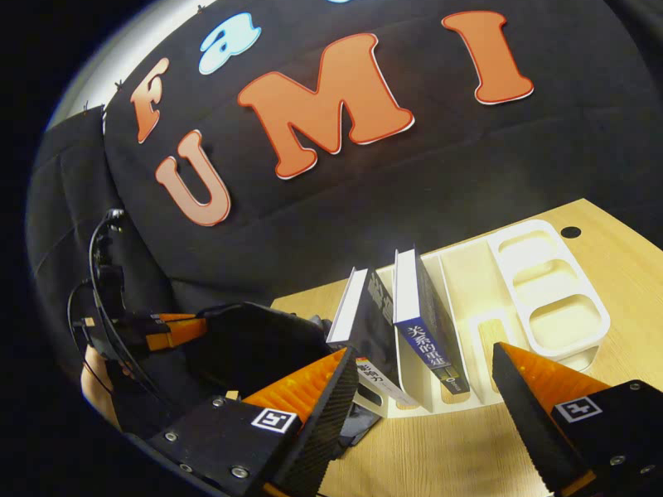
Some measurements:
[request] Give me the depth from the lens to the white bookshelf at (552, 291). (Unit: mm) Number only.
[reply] 238
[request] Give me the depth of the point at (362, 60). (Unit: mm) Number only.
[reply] 441
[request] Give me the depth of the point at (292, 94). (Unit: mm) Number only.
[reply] 513
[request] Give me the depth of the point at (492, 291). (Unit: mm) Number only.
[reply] 393
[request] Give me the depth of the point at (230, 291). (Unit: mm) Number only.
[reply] 984
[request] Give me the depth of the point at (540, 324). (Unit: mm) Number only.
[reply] 226
